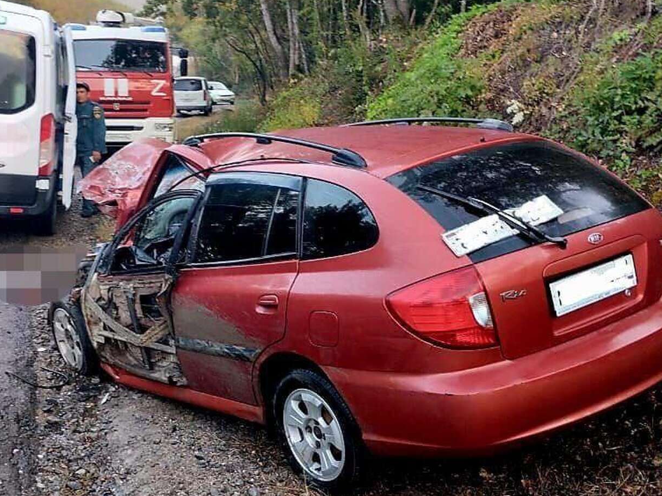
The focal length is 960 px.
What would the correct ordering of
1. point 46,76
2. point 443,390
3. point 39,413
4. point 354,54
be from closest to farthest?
point 443,390, point 39,413, point 46,76, point 354,54

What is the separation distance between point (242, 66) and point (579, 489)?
37.4 metres

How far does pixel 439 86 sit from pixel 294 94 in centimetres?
1004

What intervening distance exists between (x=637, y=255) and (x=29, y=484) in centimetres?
322

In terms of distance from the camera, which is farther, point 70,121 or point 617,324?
point 70,121

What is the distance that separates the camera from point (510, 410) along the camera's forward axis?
3.84m

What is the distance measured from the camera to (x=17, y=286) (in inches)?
342

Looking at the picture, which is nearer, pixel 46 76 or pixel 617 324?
pixel 617 324

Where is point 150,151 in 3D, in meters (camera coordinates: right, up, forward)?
(-1.84, 0.98, 9.74)

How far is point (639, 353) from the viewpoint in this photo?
420 cm

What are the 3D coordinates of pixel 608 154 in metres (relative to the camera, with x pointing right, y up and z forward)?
(2.16, 0.73, 7.50)

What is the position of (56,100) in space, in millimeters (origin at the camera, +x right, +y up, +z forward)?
(-3070, 1651, 10672)

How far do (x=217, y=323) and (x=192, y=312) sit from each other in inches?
10.9

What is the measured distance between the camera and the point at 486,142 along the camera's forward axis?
15.8 ft

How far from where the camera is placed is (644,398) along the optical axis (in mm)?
4804

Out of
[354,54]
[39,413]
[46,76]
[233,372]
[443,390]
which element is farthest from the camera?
[354,54]

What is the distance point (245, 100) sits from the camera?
39.3 m

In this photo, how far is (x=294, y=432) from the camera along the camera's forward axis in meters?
4.64

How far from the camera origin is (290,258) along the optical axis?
452 cm

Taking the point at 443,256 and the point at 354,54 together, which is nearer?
the point at 443,256

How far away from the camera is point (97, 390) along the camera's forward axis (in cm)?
628

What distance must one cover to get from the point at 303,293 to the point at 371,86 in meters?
10.00

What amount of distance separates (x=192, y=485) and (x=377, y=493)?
3.14 feet
